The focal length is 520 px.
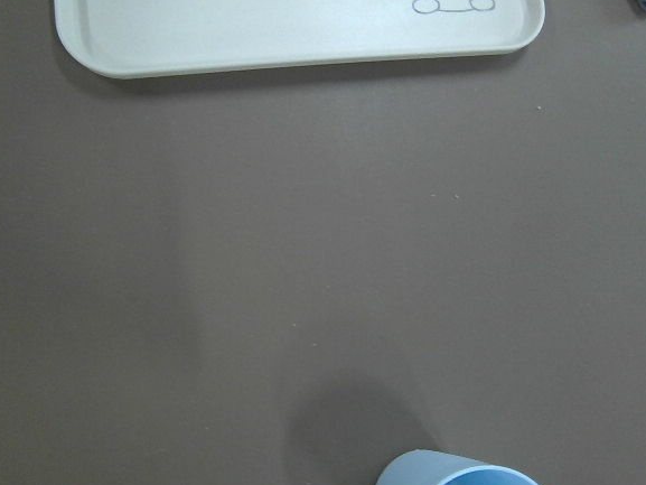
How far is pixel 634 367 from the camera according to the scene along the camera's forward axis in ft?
1.089

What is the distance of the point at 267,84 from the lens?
12.70 inches

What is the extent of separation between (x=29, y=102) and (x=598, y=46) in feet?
1.226

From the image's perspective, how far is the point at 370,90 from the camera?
333mm

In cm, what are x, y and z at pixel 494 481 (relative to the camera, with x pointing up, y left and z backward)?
(-12.0, -8.6, -25.8)

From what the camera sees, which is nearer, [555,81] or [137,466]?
[137,466]

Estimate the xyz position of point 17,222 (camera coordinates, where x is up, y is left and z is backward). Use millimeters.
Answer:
(11, 166, -285)

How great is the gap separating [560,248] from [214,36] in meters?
0.256

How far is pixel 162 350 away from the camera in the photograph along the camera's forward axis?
11.28 inches

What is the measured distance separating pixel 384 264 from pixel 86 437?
0.620 feet

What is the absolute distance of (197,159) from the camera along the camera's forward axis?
0.307 metres

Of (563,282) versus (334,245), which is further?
(563,282)

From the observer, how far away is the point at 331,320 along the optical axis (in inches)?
11.99

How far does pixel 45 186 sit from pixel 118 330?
0.090 metres

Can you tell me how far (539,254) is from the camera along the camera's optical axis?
33.4cm

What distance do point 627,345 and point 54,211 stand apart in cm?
35.9

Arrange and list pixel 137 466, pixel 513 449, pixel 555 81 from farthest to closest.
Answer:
pixel 555 81
pixel 513 449
pixel 137 466

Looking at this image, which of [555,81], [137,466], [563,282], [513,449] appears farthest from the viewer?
[555,81]

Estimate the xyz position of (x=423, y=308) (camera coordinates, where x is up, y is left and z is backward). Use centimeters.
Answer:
(-4.0, -6.1, -31.5)

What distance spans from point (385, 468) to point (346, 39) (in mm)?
261

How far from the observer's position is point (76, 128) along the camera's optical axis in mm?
299

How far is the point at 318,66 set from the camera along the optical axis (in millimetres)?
331

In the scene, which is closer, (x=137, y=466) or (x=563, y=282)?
(x=137, y=466)
